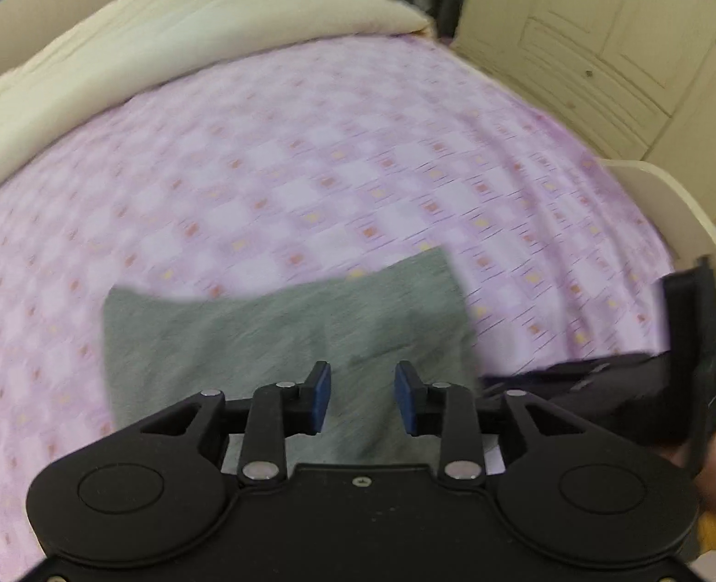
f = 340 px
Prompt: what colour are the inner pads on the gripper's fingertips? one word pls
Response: Blue

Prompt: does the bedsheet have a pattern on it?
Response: Yes, it's patterned.

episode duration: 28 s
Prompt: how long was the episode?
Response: 28 s

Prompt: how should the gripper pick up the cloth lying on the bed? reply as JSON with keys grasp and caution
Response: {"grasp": "pinch a single edge or corner of the cloth between the fingertips and lift slowly", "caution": "avoid catching the sheet underneath"}

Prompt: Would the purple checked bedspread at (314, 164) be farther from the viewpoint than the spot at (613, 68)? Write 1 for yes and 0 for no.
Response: 0

